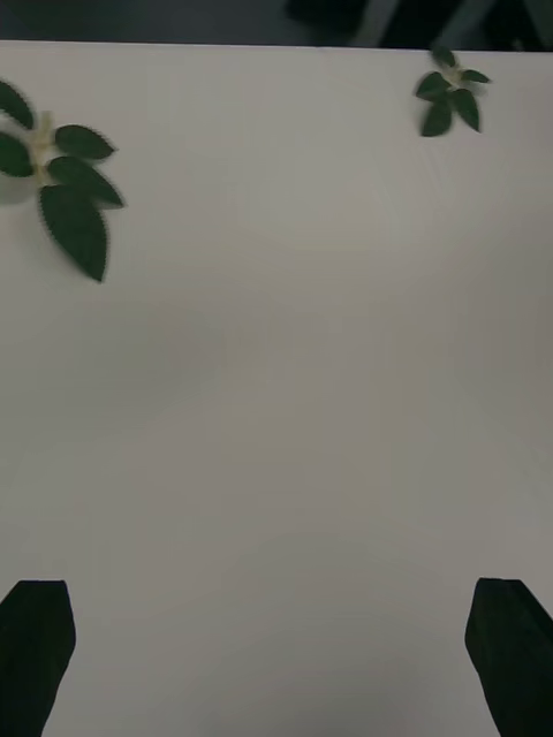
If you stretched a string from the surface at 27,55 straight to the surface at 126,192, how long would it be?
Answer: Approximately 5.4 inches.
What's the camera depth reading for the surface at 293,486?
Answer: Approximately 13.3 inches.
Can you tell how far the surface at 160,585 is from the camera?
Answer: Approximately 11.3 inches.
